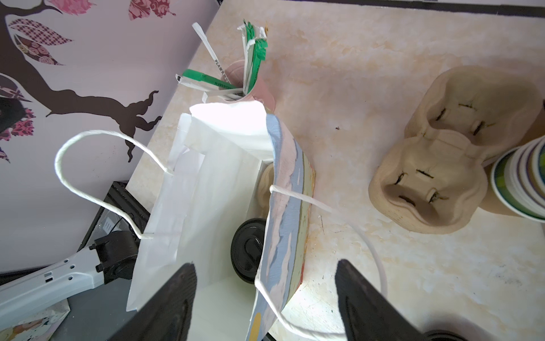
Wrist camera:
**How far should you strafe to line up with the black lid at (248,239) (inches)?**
0.9 left

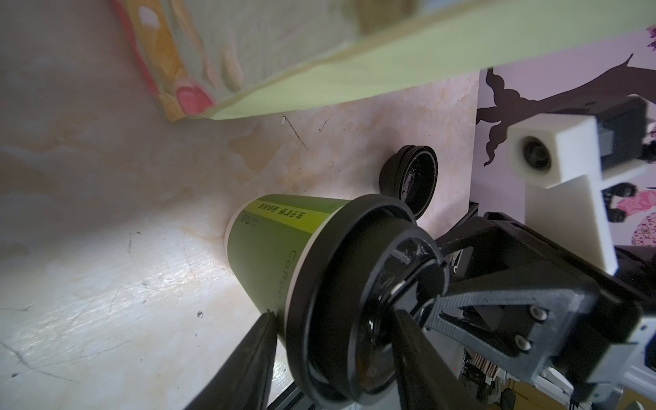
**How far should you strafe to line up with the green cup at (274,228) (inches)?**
1.1 left

